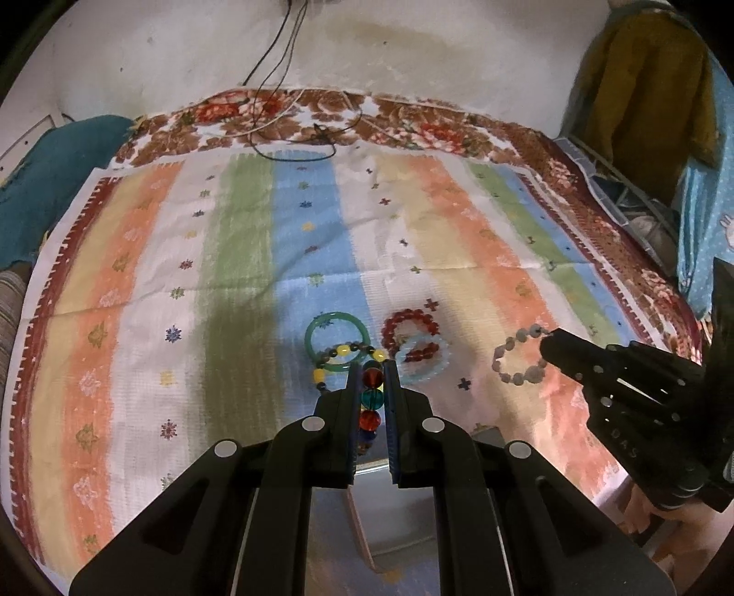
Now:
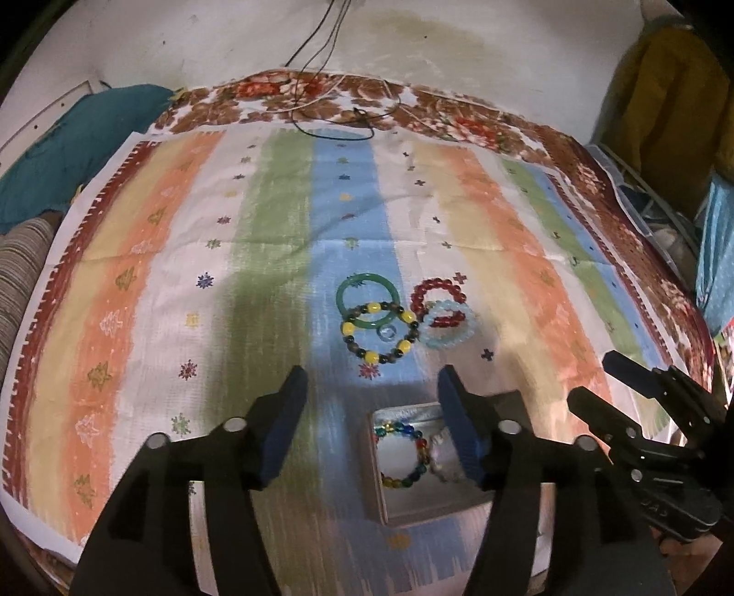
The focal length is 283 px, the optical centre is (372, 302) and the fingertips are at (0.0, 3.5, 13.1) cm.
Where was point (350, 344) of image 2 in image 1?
[322, 391]
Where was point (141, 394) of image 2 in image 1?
[129, 456]
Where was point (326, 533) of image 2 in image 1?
[323, 576]
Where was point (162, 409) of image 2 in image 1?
[152, 471]
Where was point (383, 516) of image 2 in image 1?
[368, 556]
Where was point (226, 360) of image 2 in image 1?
[204, 418]
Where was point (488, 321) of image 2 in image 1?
[463, 348]
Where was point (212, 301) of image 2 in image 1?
[183, 356]
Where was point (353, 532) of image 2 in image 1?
[348, 571]
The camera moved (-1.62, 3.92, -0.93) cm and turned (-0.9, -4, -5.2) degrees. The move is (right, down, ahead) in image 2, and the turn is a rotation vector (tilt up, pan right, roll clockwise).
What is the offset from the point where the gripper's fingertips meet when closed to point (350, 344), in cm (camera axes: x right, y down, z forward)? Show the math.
Same point in image 1: (322, 391)
Lens distortion: too large to triangulate
Depth ≈ 29.1 cm
Right of the camera = (x - centre x) * depth / focal length = (350 - 372) * 29.1 / 283 = -2.3 cm
Down from the camera = (y - centre y) * depth / focal length = (344 - 302) * 29.1 / 283 = 4.3 cm
From the fingertips = (right, down, depth) - fingertips = (-2.3, 4.3, 29.1) - (0.0, 3.5, 13.1) = (-2.3, 0.8, 16.0) cm
Is that point where the fingertips would close? no
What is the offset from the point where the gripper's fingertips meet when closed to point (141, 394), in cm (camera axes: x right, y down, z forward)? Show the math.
Same point in image 1: (129, 456)
Lens distortion: too large to triangulate
Depth ≈ 20.3 cm
Right of the camera ≈ -23.3 cm
Down from the camera ≈ 9.3 cm
From the fingertips = (right, down, depth) - fingertips = (-23.3, 9.3, 20.3) - (0.0, 3.5, 13.1) = (-23.3, 5.8, 7.2) cm
Is that point where the fingertips would close? no
